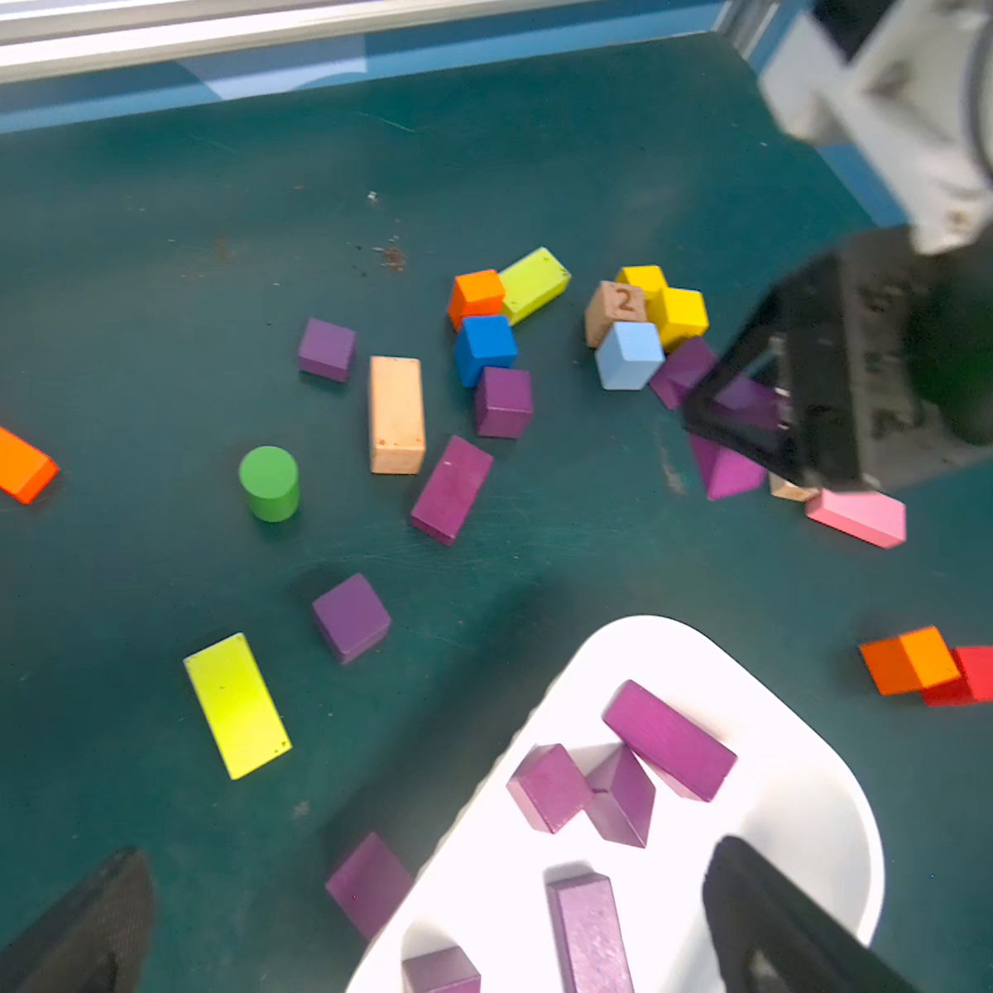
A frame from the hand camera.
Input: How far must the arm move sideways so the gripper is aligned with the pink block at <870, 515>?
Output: 296 millimeters to the right
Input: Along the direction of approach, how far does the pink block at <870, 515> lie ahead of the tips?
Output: approx. 274 millimeters
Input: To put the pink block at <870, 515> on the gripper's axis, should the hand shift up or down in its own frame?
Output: down
